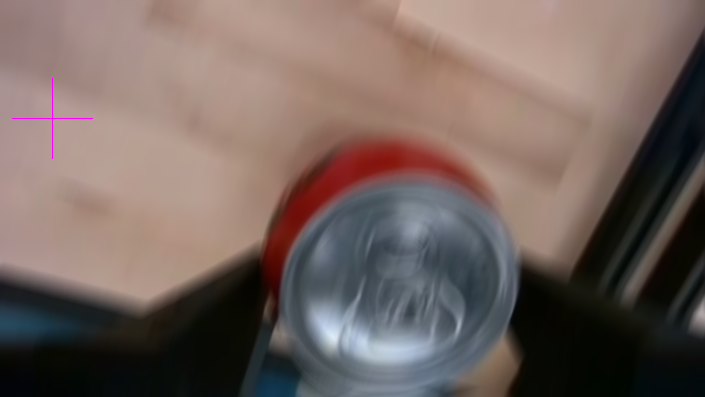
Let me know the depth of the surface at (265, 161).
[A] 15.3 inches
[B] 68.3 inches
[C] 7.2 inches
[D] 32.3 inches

[C]

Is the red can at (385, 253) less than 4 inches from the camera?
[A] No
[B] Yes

[B]

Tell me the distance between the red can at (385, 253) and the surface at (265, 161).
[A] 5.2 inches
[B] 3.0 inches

[A]

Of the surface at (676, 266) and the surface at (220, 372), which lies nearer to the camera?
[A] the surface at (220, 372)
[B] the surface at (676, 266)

[A]

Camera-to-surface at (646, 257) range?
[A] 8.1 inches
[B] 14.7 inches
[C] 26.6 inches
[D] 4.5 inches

[A]

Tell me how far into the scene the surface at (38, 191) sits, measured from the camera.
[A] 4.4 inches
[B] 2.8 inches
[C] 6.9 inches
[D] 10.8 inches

[C]

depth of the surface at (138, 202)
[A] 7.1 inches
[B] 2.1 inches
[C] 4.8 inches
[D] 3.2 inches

[A]

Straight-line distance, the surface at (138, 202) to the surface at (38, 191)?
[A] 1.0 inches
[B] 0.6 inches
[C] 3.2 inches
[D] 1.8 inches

[D]

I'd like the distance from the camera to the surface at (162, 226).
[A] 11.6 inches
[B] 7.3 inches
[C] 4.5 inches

[B]

